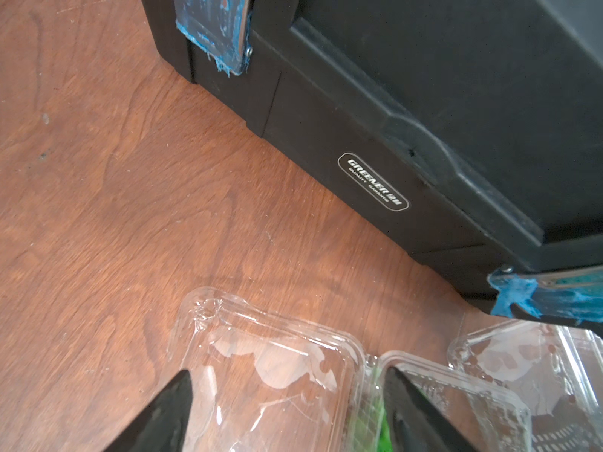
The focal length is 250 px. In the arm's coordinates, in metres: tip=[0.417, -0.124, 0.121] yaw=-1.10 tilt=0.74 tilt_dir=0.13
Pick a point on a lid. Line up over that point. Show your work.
Lid: pixel (277, 371)
Going straight down, the gripper lands at: (252, 331)
Gap right in the picture ≈ 0.019 m
Gap up in the picture ≈ -0.028 m
Picture right, in the arm's axes = (cos(yaw), sin(yaw)) = (cos(-1.10), sin(-1.10)) = (0.454, -0.891)
Picture up, in the arm's axes = (-sin(yaw), cos(yaw)) = (0.891, 0.454)
Move = gap right · picture right + gap up · picture up = 0.019 · (0.454, -0.891) + (-0.028) · (0.891, 0.454) = (-0.016, -0.030) m
New position = tip + move = (0.417, -0.124) + (-0.016, -0.030) = (0.401, -0.154) m
Length of the move = √((-0.016)² + (-0.030)²) = 0.034 m
Lined up already (within 0.02 m)? 0.034 ≥ 0.02, so no
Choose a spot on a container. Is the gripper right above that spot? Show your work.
Container: pixel (576, 382)
Going straight down, the gripper lands at: (252, 331)
Gap right in the picture ≈ 0.347 m
Gap up in the picture ≈ -0.063 m
Picture right, in the arm's axes = (cos(yaw), sin(yaw)) = (cos(-1.10), sin(-1.10)) = (0.454, -0.891)
Picture up, in the arm's axes = (-sin(yaw), cos(yaw)) = (0.891, 0.454)
Move = gap right · picture right + gap up · picture up = 0.347 · (0.454, -0.891) + (-0.063) · (0.891, 0.454) = (0.101, -0.338) m
New position = tip + move = (0.417, -0.124) + (0.101, -0.338) = (0.518, -0.462) m
Length of the move = √(0.101² + (-0.338)²) = 0.353 m
Lined up (within 0.02 m)? 0.353 ≥ 0.02, so no
